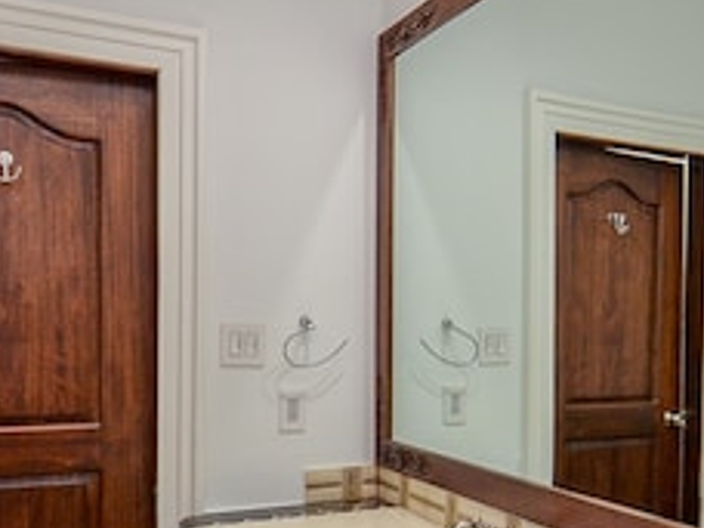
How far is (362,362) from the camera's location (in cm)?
257

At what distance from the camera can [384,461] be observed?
8.20ft

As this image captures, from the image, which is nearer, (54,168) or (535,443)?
(535,443)

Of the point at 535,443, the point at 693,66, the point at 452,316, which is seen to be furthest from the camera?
the point at 452,316

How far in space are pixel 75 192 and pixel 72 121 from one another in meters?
0.18

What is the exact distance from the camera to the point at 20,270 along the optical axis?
7.62 ft

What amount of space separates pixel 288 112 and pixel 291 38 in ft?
0.67

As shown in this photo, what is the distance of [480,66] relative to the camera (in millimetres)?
2155

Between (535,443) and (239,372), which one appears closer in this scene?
(535,443)

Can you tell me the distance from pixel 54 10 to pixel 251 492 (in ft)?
4.29

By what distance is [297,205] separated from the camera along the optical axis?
2.53m

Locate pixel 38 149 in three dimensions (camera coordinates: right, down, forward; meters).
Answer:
(-0.76, -0.27, 2.37)

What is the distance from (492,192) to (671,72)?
0.63 metres

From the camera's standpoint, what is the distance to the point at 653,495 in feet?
4.83

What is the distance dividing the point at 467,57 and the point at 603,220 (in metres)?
0.66

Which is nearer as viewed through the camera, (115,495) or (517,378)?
(517,378)

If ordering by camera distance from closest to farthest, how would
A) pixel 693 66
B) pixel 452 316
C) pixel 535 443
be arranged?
1. pixel 693 66
2. pixel 535 443
3. pixel 452 316

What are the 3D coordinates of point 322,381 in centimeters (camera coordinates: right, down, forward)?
(-7, 34, 251)

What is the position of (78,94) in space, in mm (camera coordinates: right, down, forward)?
(-672, -411, 2414)

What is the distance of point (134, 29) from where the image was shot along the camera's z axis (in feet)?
7.91

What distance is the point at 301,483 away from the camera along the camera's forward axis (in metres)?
2.46

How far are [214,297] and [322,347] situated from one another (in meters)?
0.33

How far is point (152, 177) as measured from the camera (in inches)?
96.4
